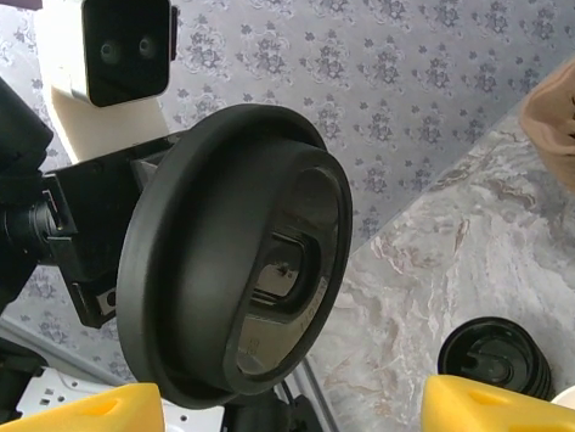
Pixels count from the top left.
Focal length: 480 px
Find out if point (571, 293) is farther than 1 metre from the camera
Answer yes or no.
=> no
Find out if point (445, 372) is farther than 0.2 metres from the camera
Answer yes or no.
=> yes
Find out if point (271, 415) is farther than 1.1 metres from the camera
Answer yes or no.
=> no
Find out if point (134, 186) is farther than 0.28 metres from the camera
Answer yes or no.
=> no
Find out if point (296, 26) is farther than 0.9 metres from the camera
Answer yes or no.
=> no
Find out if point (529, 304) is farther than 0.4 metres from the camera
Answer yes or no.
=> yes
